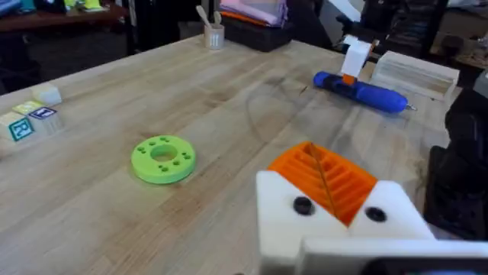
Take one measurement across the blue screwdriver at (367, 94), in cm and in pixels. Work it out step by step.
Real size ≈ 24.5 cm
Endpoints: (313, 80), (416, 108)
Apparent size = √((416 − 313)² + (108 − 80)²) = 107 px
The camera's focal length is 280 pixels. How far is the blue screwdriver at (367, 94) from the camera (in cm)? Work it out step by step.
Distance = focal length × real size / apparent size = 280 × 24.5 / 107 = 64.1 cm
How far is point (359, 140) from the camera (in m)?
0.516
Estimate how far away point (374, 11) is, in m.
0.491
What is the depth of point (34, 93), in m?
0.479
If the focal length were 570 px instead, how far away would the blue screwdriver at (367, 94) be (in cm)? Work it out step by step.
Distance = focal length × real size / apparent size = 570 × 24.5 / 107 = 130.5 cm
